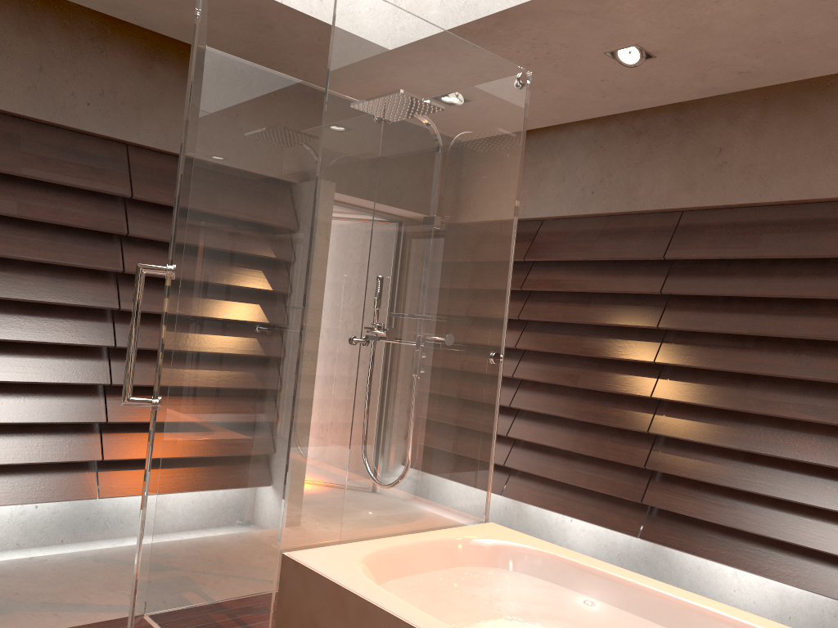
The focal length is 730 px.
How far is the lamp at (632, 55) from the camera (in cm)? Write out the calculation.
Edges: (604, 52), (654, 57)
Physical size ~ 22.3 cm
Size in pixels = sqrt((654 - 604)**2 + (57 - 52)**2) = 50 px
Depth = focal length * physical size / size in pixels = 730 * 22.3 / 50 = 325.6 cm
